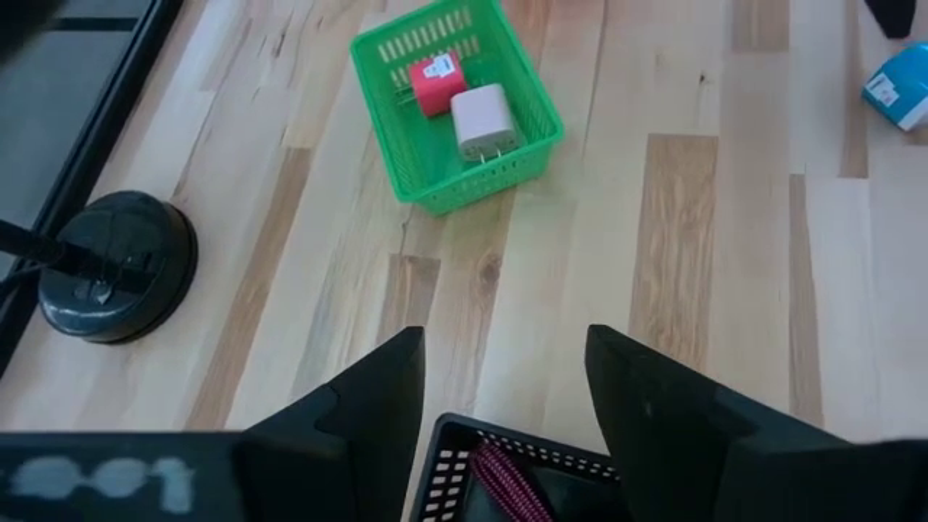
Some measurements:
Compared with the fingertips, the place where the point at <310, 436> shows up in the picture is lower.
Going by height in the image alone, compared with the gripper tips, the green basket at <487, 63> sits higher.
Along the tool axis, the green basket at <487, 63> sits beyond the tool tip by 13 inches.
